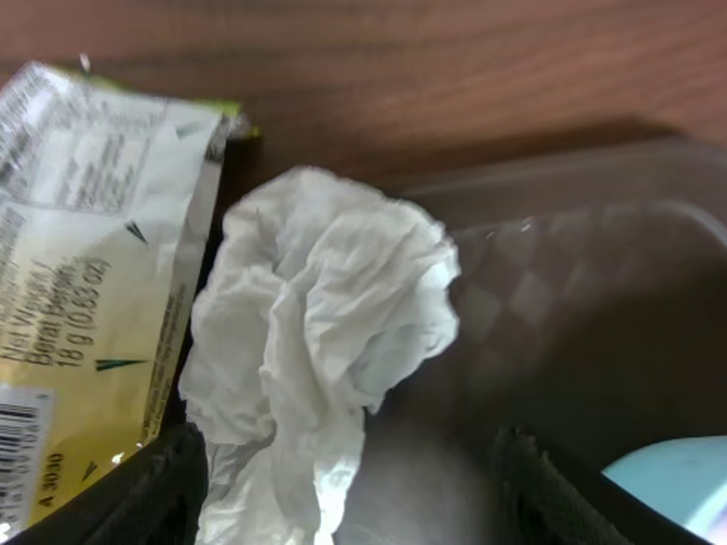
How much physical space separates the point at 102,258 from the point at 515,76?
126mm

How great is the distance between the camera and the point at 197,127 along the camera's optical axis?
107 mm

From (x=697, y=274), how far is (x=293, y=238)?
126 millimetres

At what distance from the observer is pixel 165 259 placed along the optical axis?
0.317ft

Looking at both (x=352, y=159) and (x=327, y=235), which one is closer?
(x=327, y=235)

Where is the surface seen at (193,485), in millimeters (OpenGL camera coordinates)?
(-31, -39, -88)

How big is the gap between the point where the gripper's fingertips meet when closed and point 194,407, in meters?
0.033

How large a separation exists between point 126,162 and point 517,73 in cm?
11.5

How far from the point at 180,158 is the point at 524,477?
0.091 m

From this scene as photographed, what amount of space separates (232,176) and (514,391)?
98 mm

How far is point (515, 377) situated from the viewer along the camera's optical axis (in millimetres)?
140

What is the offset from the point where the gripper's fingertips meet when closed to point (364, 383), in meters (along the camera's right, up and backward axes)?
(0.004, 0.010, -0.011)

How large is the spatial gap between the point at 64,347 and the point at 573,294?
0.131 meters

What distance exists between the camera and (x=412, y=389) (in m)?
0.134

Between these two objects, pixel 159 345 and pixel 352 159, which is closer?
pixel 159 345

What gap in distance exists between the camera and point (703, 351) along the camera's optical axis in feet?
0.496

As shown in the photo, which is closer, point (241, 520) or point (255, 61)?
point (241, 520)

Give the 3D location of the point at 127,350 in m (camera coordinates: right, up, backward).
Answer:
(-0.046, -0.015, -0.094)

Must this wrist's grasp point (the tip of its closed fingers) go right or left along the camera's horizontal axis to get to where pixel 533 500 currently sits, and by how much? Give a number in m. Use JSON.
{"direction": "right", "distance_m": 0.032}

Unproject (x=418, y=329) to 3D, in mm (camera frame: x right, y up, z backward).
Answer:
(12, -13, -110)

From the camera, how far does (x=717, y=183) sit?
158 mm

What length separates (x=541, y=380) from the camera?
0.141m

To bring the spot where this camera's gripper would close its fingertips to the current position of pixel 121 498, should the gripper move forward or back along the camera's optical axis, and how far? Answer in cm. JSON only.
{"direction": "back", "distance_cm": 3.2}

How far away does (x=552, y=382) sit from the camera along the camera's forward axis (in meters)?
0.141

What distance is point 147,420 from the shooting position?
9.5cm
